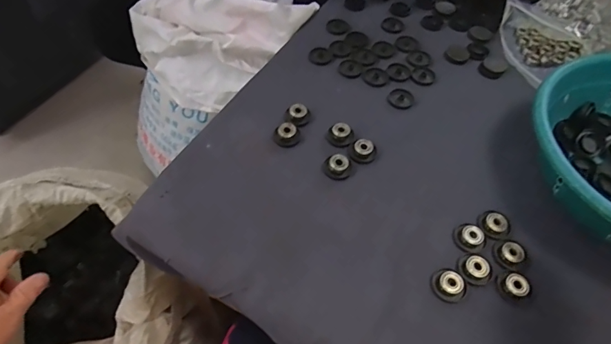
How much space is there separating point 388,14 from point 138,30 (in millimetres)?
416

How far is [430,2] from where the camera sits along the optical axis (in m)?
0.686

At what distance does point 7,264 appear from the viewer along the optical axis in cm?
41.6

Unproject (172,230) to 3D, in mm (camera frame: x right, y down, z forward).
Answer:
(-134, 59, 414)

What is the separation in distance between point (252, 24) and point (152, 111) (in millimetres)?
294

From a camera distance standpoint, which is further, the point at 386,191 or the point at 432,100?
the point at 432,100

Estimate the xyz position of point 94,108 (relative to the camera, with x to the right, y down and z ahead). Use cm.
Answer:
(-63.6, -19.0, 123.5)

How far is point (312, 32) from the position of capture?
0.627m

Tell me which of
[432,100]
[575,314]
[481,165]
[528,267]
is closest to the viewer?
[575,314]

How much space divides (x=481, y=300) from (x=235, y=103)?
1.191 feet

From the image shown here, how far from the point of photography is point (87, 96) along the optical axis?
1240 mm

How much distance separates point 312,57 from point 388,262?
323 mm

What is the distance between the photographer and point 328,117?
1.705 feet

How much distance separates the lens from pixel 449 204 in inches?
17.68

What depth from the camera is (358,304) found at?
0.374m

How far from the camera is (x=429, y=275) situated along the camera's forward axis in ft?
1.306

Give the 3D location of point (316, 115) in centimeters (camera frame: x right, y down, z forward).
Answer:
(1.4, -7.1, 52.0)

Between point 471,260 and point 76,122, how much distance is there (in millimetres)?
1176

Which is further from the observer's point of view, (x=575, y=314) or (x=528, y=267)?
(x=528, y=267)

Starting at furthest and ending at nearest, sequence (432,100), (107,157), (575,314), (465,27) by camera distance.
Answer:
(107,157)
(465,27)
(432,100)
(575,314)

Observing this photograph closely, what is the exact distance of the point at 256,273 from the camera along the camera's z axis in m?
0.385

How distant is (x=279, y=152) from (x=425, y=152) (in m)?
0.174

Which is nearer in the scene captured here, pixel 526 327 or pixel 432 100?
pixel 526 327
